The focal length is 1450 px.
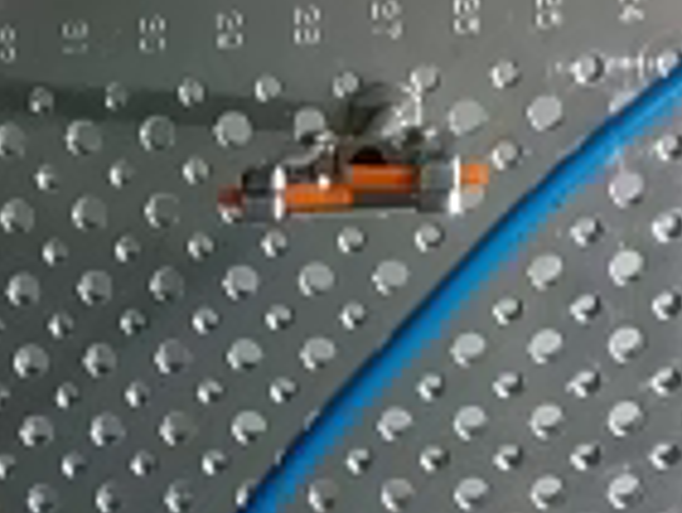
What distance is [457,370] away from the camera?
1.277ft

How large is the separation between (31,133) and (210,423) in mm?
91

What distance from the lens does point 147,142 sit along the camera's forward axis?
38.4 cm

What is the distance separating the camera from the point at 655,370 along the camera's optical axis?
0.387m

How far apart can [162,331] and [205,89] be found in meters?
0.065

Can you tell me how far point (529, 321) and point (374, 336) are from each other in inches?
1.59

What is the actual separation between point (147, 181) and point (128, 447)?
0.242 feet

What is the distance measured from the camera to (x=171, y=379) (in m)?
0.394

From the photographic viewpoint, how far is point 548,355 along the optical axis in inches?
15.39

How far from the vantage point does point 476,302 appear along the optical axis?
386mm

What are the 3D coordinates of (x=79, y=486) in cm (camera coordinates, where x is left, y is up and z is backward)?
(7.3, -6.4, -40.0)

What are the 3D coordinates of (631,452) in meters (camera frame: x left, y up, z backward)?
(-0.077, -0.052, -0.390)

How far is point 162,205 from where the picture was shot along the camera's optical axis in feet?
1.271

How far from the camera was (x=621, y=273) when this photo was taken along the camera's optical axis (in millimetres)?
388

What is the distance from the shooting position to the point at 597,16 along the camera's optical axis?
37.4 centimetres

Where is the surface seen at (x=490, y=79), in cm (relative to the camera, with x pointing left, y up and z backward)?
(-3.7, 4.4, -37.8)
